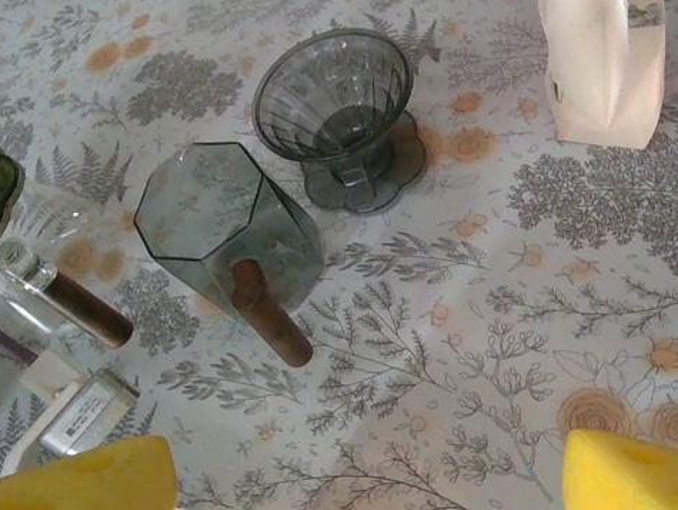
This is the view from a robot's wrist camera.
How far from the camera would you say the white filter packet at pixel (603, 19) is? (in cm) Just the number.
30.2
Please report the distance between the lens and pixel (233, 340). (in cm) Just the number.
38.8
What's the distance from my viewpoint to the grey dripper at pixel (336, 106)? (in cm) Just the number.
39.3
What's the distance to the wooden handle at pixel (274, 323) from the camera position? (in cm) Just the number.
30.3
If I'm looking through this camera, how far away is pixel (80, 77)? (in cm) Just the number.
57.9
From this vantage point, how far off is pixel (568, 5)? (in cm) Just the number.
31.4
